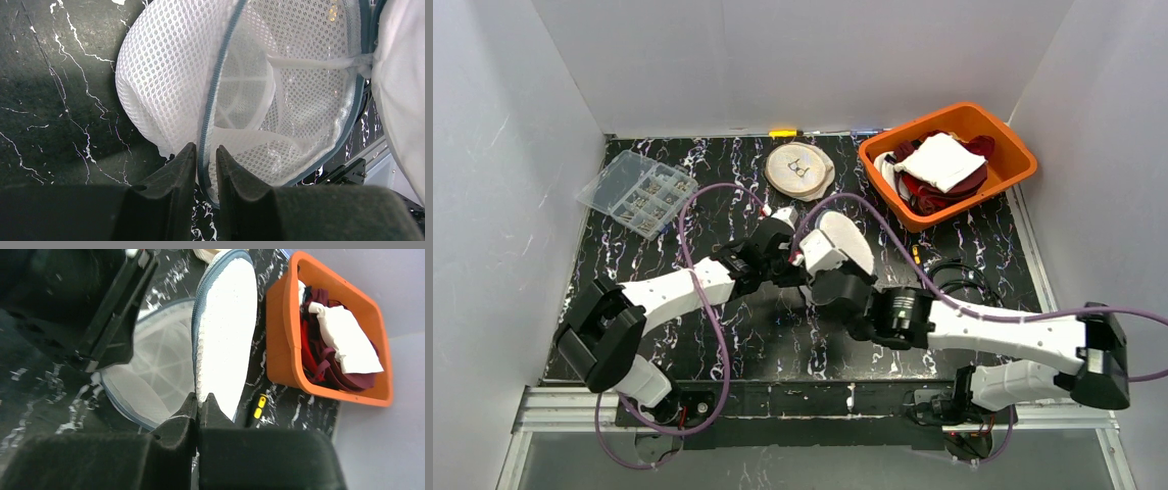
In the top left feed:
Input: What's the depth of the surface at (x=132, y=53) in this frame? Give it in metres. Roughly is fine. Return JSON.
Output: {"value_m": 0.17}
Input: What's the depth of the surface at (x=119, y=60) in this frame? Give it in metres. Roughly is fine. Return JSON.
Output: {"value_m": 0.17}
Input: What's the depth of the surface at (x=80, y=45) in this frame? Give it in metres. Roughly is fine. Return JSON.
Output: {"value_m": 0.16}
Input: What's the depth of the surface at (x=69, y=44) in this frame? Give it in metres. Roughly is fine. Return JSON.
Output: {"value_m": 0.16}
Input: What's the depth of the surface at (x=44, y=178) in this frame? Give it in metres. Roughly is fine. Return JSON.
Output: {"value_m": 0.17}
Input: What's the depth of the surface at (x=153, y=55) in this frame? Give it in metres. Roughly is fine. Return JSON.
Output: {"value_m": 0.17}
